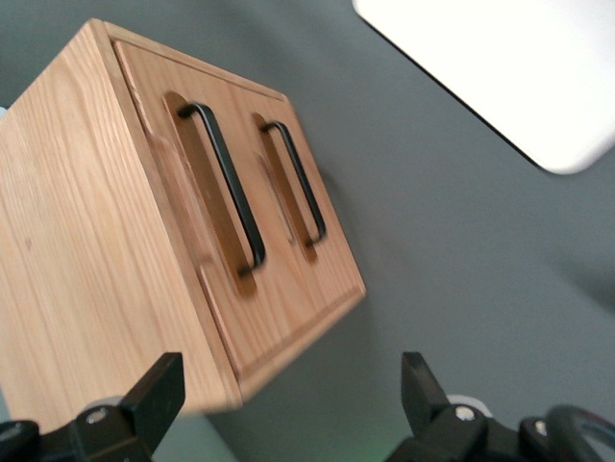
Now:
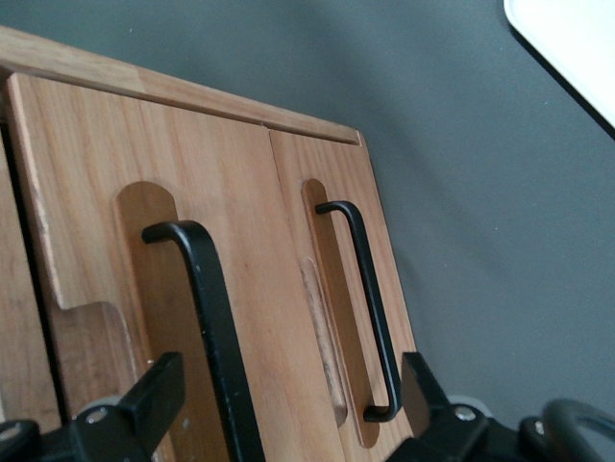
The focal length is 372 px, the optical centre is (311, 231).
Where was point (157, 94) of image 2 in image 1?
[170, 56]
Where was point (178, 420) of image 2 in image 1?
[205, 193]
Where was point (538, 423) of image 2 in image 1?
on the gripper
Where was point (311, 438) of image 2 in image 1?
[273, 239]
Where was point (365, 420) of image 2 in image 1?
[307, 247]
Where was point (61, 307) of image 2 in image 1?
[151, 133]
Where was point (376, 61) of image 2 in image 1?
[289, 50]
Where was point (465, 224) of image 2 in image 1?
[360, 144]
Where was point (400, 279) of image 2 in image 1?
[327, 191]
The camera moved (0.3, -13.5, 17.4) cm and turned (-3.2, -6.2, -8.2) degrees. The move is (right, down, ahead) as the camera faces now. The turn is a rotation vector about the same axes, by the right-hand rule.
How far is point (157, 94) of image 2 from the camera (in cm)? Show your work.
In image 1: (170, 56)
Lens distortion: small
With the camera's turn undone = (170, 56) rotated by (3.2, 6.2, 8.2) degrees = (238, 20)
Shift in x = 238 − 157 = 81 px
Pixels from centre = 238 − 311 = -73 px
Depth = (focal length × move right − pixels from centre × move ahead) / shift = (372 × 0.3 − (-73) × 17.4) / 81 = (111.6 − (-1270.2)) / 81 = 1381.8 / 81 = 17.1 cm
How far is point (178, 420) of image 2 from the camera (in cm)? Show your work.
In image 1: (205, 193)
Lens distortion: small
With the camera's turn undone = (205, 193) rotated by (3.2, 6.2, 8.2) degrees = (254, 161)
Shift in y = 161 − 420 = -259 px
Pixels from centre = 161 − 231 = -70 px
Depth = (focal length × move down − pixels from centre × move ahead) / shift = (372 × (-13.5) − (-70) × 17.4) / (-259) = (-5022 − (-1218)) / (-259) = -3804 / (-259) = 14.7 cm
